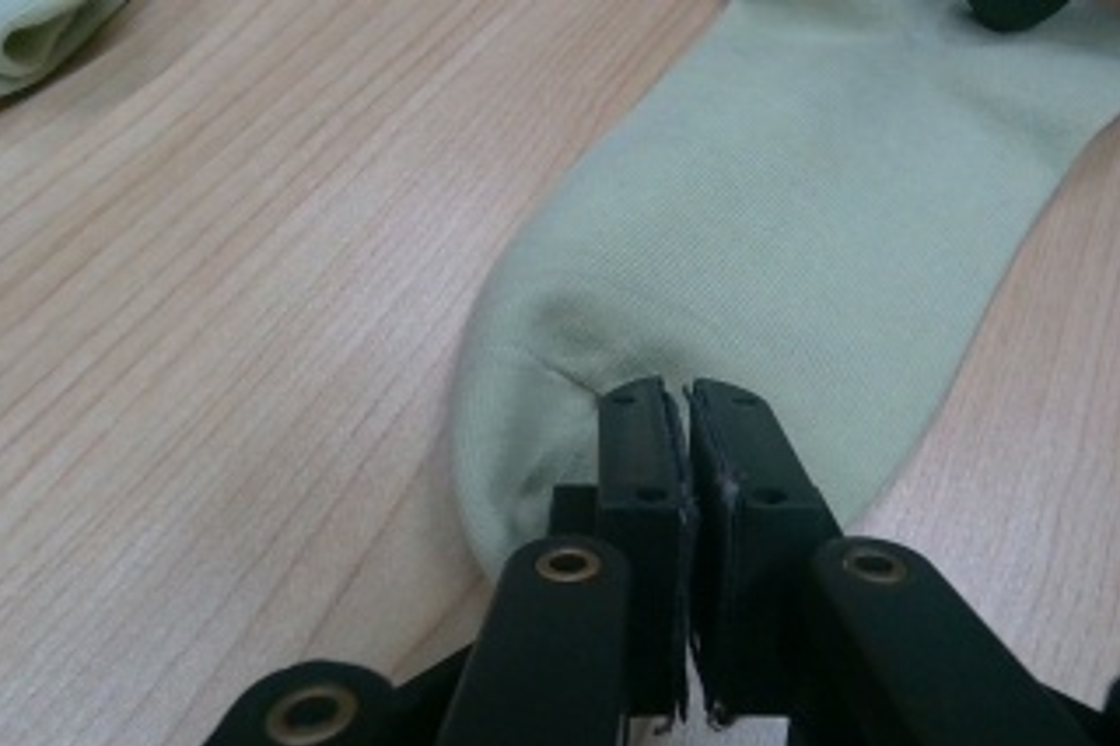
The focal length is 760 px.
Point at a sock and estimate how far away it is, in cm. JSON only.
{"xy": [768, 246], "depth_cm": 13.3}
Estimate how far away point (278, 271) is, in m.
0.125
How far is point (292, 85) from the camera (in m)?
0.145
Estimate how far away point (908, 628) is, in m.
0.060
